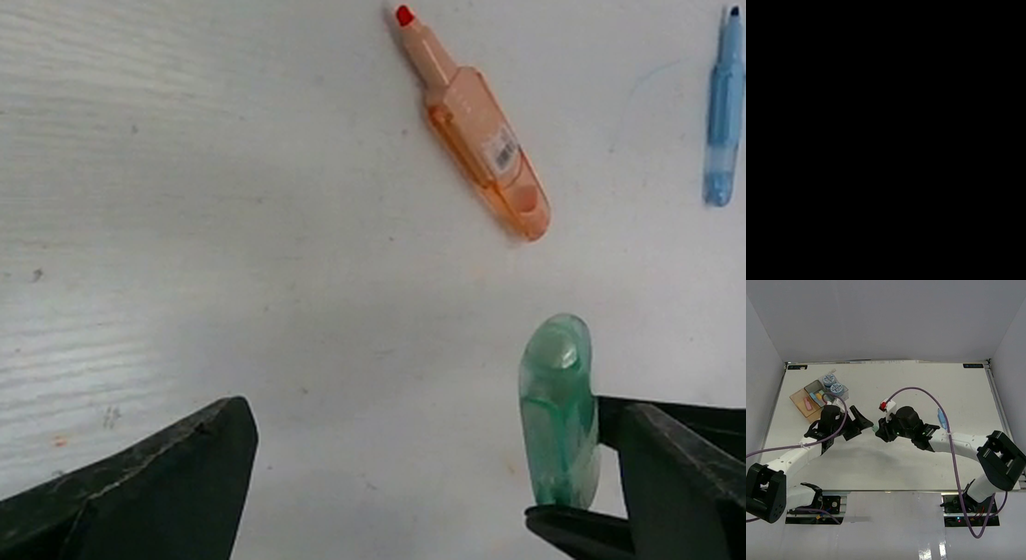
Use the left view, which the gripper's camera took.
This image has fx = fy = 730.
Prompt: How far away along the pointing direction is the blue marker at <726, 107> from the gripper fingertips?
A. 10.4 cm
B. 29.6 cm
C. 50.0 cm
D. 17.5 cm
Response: B

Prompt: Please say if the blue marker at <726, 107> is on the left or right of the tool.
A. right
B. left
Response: A

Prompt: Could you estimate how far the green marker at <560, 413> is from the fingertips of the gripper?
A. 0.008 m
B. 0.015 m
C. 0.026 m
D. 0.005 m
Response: C

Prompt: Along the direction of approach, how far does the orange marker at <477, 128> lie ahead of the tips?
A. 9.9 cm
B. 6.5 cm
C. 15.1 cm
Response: C

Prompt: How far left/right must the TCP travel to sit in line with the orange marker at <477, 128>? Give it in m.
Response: 0.011 m right

